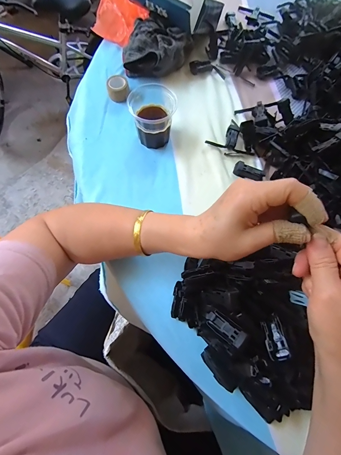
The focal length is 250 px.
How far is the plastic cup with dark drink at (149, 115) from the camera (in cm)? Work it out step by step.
Edge pixels: (153, 82), (153, 149)
Real span ≈ 10.4 cm
Span in the image = 149 - 82 = 67 px
Distance from the camera = focal length * real span / span in the image = 250 * 10.4 / 67 = 38.8 cm
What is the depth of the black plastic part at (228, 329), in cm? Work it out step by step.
Edge pixels: (207, 313), (243, 343)
Real span ≈ 5.1 cm
Span in the image = sqrt((243 - 207)^2 + (343 - 313)^2) = 47 px
Distance from the camera = focal length * real span / span in the image = 250 * 5.1 / 47 = 27.1 cm
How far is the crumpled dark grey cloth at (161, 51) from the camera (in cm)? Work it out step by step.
Edge pixels: (123, 47), (192, 47)
Real span ≈ 12.6 cm
Span in the image = 192 - 123 = 69 px
Distance from the camera = focal length * real span / span in the image = 250 * 12.6 / 69 = 45.7 cm
